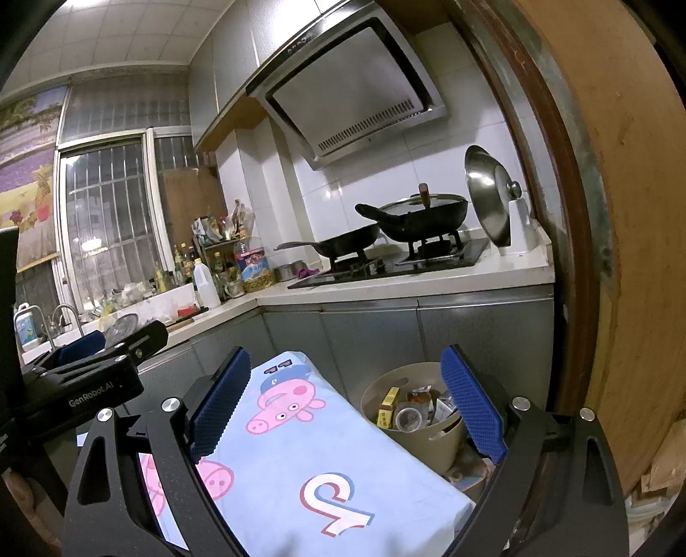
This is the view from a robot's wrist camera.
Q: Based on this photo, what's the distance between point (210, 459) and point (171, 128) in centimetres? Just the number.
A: 206.7
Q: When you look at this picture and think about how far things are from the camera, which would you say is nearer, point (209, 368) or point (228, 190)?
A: point (209, 368)
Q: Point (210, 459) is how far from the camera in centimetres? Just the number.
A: 33.5
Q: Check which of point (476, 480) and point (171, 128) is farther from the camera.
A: point (171, 128)
